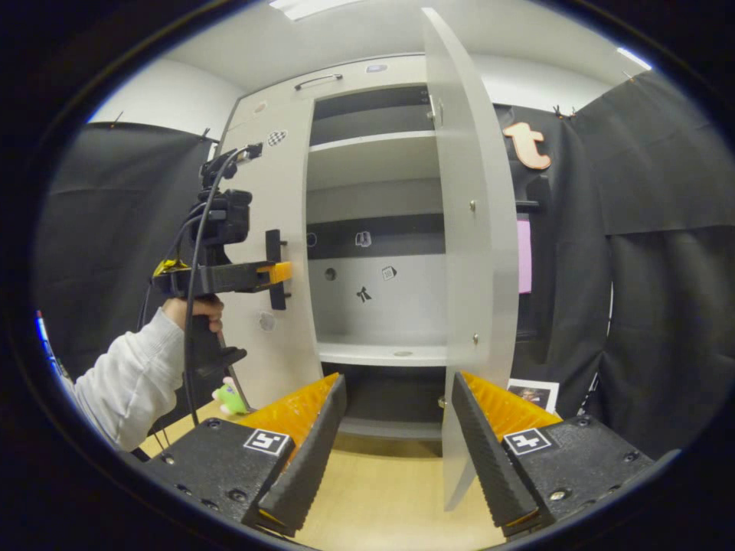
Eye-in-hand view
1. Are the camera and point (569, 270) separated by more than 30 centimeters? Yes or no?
Yes.
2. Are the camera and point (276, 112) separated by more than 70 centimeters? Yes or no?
No.
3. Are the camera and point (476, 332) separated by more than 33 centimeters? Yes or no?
No.
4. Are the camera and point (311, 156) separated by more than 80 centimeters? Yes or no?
No.
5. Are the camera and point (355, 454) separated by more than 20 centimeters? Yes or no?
Yes.
